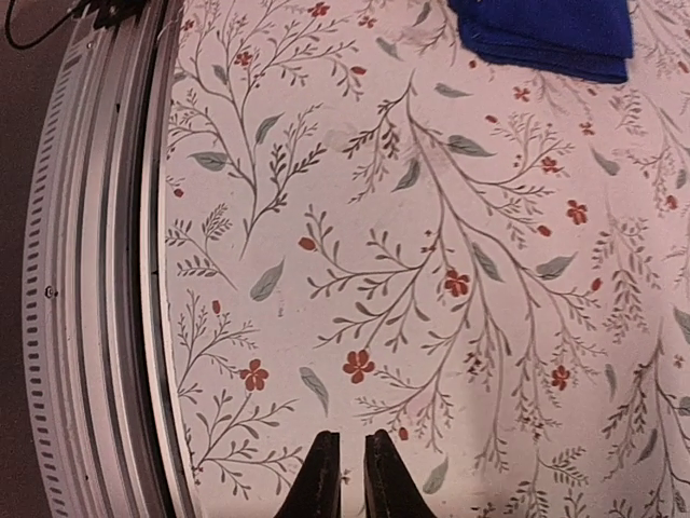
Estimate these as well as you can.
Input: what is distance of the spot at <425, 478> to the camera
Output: 0.185 metres.
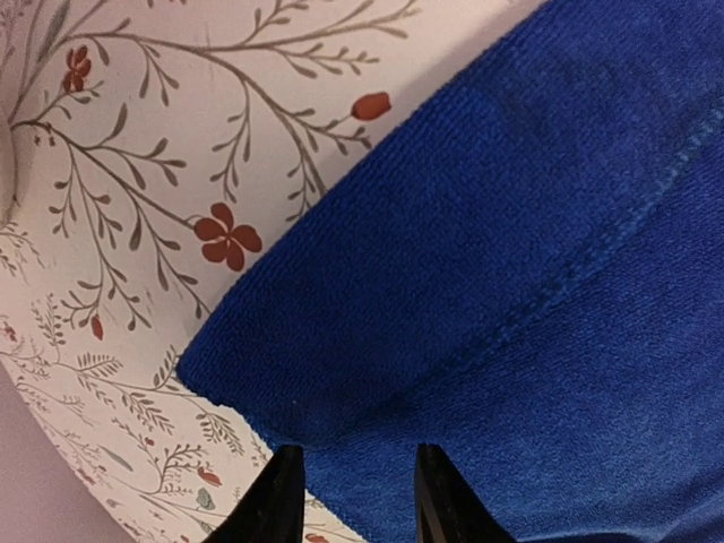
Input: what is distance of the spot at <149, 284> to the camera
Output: 0.108 metres.
